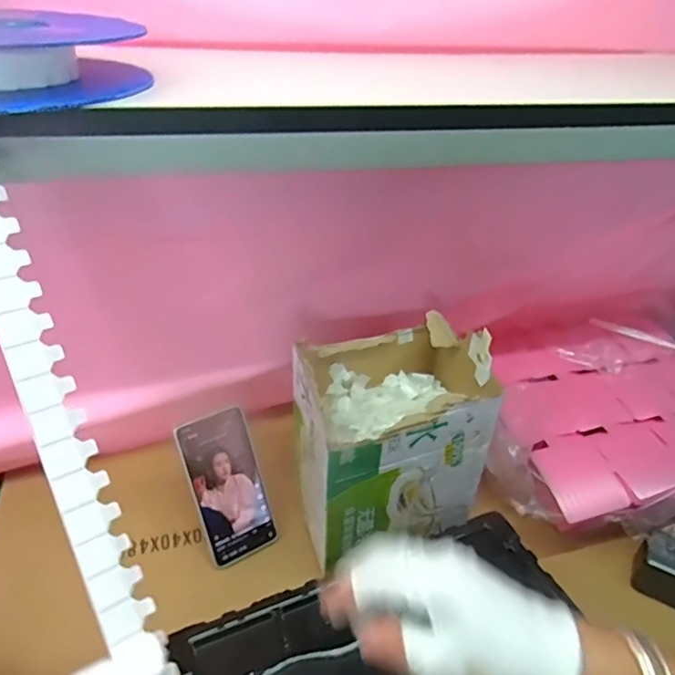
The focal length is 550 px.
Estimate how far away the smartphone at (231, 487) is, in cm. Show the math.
Edge pixels: (206, 416), (251, 554)
Physical span across the view ≈ 16.3 cm
Apparent span = √((251 - 206)² + (554 - 416)²) = 145 px
Depth = focal length · physical span / apparent span = 550 · 16.3 / 145 = 61.8 cm
